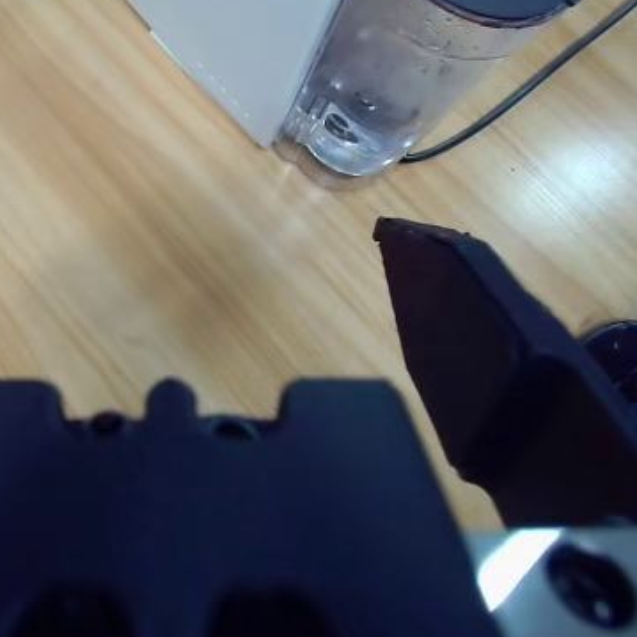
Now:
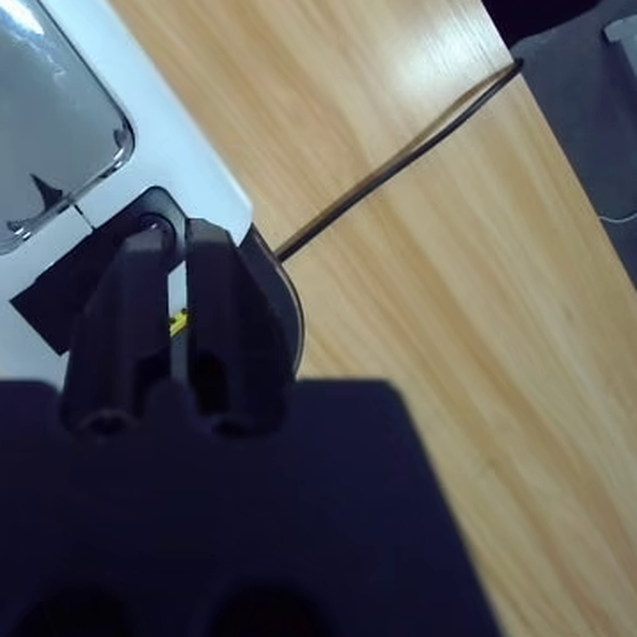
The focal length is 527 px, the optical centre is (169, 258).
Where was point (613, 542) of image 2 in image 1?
out of view
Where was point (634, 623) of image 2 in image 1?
out of view
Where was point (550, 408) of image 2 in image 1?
out of view
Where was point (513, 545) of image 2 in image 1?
out of view
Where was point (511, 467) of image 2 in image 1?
out of view
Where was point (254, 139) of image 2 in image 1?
hidden
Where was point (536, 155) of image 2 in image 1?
out of view
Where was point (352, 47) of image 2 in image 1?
out of view
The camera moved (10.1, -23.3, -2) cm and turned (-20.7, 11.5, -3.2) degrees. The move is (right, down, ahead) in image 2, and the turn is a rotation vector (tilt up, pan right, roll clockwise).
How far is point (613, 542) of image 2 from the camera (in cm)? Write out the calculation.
Same point in image 1: out of view, so can't triangulate
Depth by eye ≈ 49.7 cm
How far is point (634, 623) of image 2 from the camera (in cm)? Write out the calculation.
Same point in image 1: out of view, so can't triangulate
Depth by eye ≈ 52.0 cm
